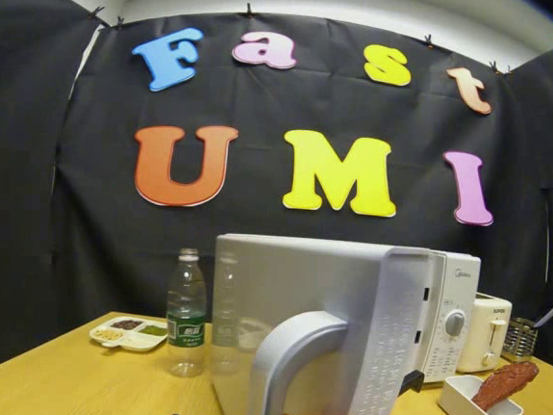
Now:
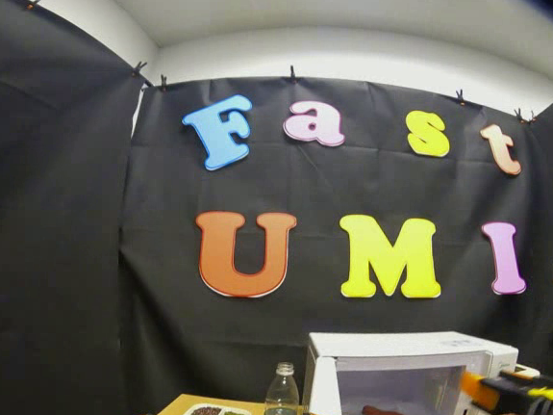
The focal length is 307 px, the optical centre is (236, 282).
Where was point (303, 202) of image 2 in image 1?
[247, 117]
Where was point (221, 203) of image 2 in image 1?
[162, 119]
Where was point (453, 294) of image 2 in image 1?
[410, 215]
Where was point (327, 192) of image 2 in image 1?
[273, 108]
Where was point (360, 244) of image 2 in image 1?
[305, 156]
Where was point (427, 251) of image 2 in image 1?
[381, 170]
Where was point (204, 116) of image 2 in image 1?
[154, 46]
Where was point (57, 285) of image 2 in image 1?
out of view
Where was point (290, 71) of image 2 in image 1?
[247, 8]
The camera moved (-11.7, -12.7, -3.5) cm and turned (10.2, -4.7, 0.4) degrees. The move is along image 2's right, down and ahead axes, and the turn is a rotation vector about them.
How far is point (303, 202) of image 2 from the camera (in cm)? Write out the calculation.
Same point in image 1: (247, 117)
Lens distortion: too large to triangulate
Depth ≈ 93.7 cm
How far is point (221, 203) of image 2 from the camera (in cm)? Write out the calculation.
Same point in image 1: (162, 119)
Lens distortion: too large to triangulate
Depth ≈ 96.1 cm
